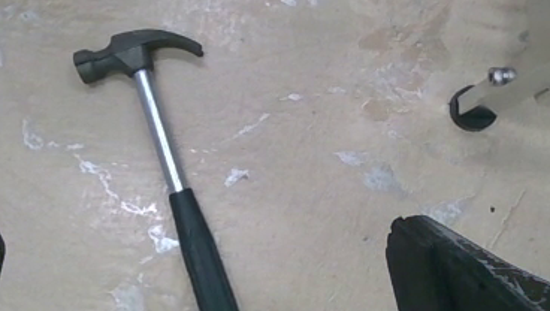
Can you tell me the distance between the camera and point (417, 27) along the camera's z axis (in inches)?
13.65

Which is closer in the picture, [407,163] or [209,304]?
[209,304]

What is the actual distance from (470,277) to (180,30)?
0.255 meters

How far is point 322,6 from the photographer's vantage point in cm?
34.5

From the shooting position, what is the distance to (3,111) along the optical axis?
32.9cm

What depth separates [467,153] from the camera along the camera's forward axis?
339 millimetres

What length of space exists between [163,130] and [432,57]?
14.7 centimetres

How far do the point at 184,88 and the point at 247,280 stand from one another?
0.339 feet

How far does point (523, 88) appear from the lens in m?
0.273

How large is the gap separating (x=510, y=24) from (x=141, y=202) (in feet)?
0.716

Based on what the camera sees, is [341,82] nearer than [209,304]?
No

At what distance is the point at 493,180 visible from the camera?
1.110 ft

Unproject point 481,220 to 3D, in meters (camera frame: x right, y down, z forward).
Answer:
(0.105, 0.033, 0.335)

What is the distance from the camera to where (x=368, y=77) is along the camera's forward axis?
342 millimetres

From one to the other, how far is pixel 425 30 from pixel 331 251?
0.420ft

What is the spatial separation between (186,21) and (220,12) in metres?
0.019

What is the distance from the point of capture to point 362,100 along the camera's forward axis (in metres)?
0.340

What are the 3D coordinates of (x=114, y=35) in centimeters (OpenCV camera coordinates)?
(-8.6, -6.4, 33.6)

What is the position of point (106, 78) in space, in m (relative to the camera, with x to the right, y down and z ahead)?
(-0.089, -0.041, 0.334)

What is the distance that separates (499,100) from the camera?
293 mm
